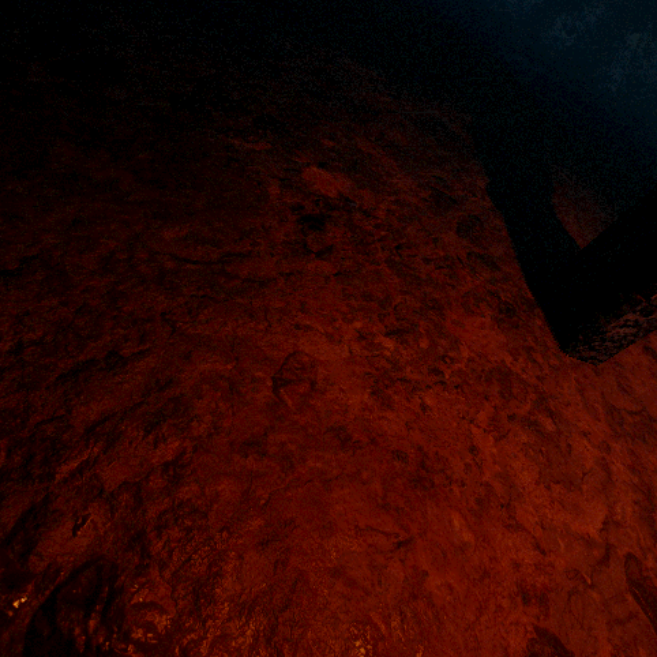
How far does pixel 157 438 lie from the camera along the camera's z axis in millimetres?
1119

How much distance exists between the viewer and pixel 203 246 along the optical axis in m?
1.63

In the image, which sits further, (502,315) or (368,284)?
(502,315)

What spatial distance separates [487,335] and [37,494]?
5.63 feet

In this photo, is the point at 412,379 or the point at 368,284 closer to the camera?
the point at 412,379

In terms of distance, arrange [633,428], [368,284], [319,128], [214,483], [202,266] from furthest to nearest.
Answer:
[319,128], [633,428], [368,284], [202,266], [214,483]

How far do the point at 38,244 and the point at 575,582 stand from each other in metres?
1.95

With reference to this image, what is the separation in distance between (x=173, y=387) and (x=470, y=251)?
5.89ft

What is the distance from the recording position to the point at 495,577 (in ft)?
4.25

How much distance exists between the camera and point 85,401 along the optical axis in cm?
115

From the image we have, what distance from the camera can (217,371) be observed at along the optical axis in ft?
4.25

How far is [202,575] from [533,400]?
144 cm

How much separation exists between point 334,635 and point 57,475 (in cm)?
70

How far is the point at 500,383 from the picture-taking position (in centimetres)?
182

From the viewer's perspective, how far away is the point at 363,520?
1186 millimetres

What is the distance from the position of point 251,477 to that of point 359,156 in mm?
1984

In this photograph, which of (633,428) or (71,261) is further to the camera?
(633,428)

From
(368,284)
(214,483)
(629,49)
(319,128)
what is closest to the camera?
(214,483)

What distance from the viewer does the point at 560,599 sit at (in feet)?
4.42

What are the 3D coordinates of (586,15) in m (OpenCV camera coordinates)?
(4.53, -5.49, 7.11)

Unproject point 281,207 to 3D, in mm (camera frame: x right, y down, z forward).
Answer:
(-214, -558, 1979)

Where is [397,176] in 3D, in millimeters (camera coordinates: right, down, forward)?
(416, -918, 2550)

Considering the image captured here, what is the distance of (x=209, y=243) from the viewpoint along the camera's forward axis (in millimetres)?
1654
